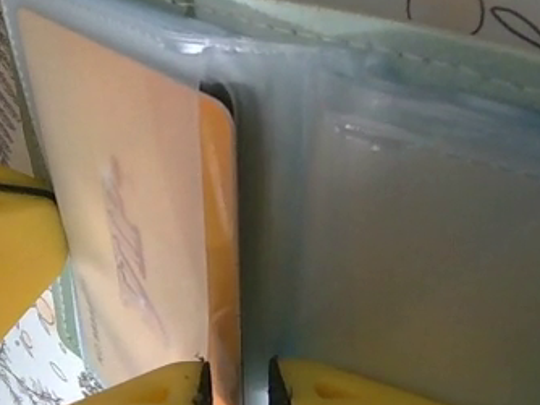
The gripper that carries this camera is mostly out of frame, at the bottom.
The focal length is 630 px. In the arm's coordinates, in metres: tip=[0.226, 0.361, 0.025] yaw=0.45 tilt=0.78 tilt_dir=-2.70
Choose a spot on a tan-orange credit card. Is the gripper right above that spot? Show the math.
Tan-orange credit card: at (138, 143)
Spot straight below the gripper: (247, 383)
Offset right in the picture ≈ -0.022 m
Offset up in the picture ≈ 0.033 m
Picture right, in the arm's axes = (cos(yaw), sin(yaw)) = (cos(0.45), sin(0.45)) = (0.900, 0.435)
Picture up, in the arm's axes = (-sin(yaw), cos(yaw)) = (-0.435, 0.900)
Move = offset right * picture right + offset up * picture up = -0.022 * (0.900, 0.435) + 0.033 * (-0.435, 0.900) = (-0.034, 0.020) m
New position = tip + move = (0.226, 0.361) + (-0.034, 0.020) = (0.192, 0.381) m
Length of the move = sqrt((-0.034)^2 + 0.020^2) = 0.039 m
Lined up (within 0.02 m)? 0.039 >= 0.02, so no
